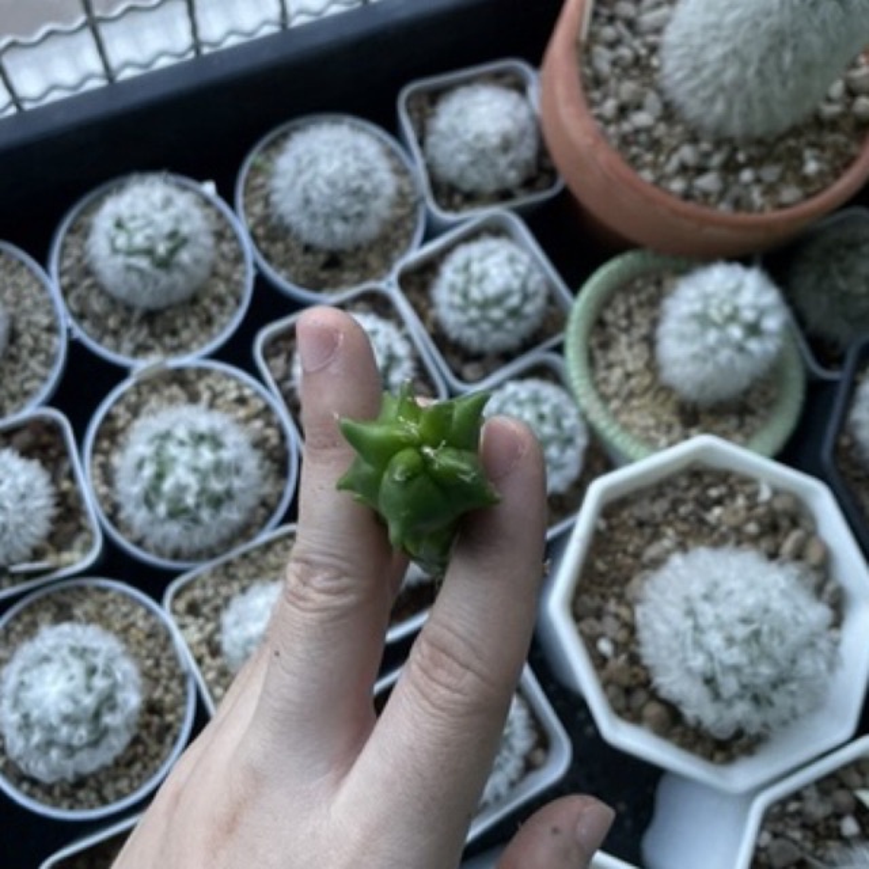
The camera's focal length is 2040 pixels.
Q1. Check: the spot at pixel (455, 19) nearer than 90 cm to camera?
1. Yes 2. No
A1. 1

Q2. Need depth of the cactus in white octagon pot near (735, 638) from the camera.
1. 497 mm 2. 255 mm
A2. 1

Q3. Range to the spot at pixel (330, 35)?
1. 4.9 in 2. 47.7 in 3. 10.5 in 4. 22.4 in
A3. 4

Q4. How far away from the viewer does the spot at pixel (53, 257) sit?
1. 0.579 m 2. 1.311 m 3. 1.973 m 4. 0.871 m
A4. 1

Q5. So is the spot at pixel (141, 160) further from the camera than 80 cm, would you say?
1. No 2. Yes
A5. 1

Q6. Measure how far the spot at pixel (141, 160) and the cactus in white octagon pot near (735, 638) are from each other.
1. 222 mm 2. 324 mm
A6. 1

